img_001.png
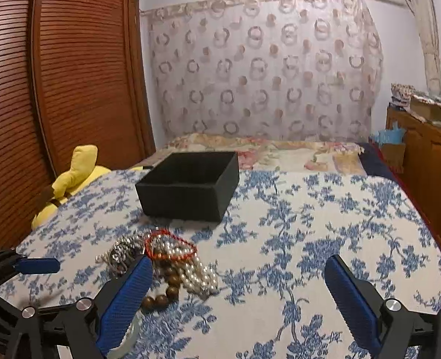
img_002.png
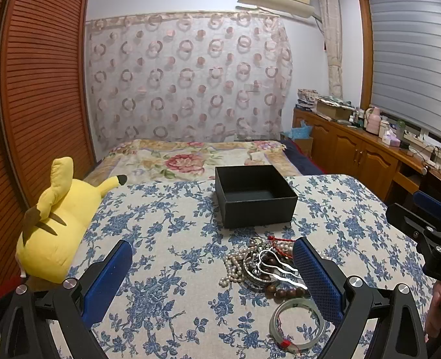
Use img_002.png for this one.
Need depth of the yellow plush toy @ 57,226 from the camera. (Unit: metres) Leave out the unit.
0.41
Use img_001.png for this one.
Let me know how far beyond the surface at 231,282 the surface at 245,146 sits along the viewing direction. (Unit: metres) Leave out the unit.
1.24
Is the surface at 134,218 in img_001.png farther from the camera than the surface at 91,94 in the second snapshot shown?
no
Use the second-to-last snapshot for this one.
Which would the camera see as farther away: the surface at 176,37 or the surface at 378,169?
surface at 176,37
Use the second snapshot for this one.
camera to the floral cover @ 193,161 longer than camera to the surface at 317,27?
no
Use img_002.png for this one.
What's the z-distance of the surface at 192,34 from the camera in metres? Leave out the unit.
1.69
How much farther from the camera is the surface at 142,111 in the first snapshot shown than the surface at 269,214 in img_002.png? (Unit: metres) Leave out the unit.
1.11
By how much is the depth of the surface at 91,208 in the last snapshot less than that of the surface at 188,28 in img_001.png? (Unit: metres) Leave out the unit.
1.35
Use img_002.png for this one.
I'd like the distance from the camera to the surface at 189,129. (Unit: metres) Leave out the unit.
2.16
